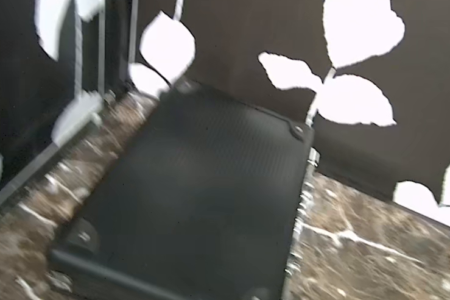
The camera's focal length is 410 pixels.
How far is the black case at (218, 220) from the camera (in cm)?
40.0
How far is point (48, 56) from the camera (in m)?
0.477
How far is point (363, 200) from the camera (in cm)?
59.2
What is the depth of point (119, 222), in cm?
37.1
